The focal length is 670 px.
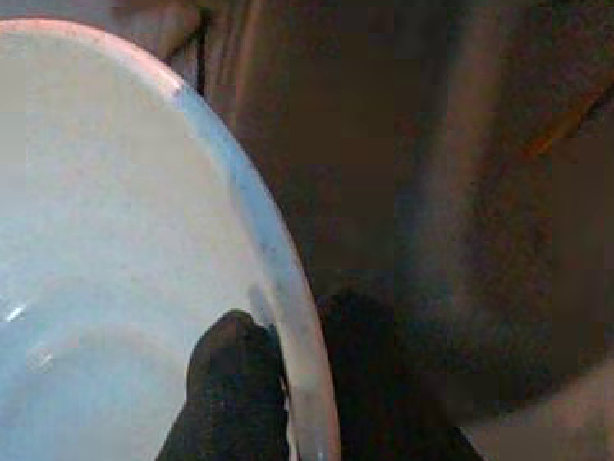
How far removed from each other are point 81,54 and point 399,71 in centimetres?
39.2

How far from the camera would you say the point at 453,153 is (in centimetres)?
47.2

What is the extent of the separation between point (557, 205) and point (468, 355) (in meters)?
0.101

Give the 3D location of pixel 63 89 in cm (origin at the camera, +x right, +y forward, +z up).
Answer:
(-4.3, 11.5, 2.4)

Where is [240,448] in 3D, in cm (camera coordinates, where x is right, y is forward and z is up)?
(-0.7, 6.5, -2.2)

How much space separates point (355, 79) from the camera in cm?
46.5

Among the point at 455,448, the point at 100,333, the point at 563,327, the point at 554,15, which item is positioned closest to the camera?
the point at 455,448

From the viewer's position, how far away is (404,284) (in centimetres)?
43.5

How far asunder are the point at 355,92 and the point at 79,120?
359mm

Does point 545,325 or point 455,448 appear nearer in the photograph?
point 455,448

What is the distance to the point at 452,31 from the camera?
19.14 inches

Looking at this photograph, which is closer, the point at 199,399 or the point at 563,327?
the point at 199,399

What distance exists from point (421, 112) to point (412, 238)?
0.293 ft

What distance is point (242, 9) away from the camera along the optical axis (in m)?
0.459

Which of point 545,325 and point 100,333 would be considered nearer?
point 100,333

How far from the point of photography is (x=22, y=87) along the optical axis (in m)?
0.120

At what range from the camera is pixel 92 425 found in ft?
0.452

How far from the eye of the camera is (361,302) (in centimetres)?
8.8

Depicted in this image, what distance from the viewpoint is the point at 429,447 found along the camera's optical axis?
0.214 feet

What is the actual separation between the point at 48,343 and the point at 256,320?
7.9 cm

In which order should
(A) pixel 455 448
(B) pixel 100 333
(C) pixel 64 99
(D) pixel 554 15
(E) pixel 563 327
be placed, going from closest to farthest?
(A) pixel 455 448, (C) pixel 64 99, (B) pixel 100 333, (E) pixel 563 327, (D) pixel 554 15

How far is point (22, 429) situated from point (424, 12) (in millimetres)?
412

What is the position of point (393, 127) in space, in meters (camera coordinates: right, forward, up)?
(0.057, 0.472, 0.069)
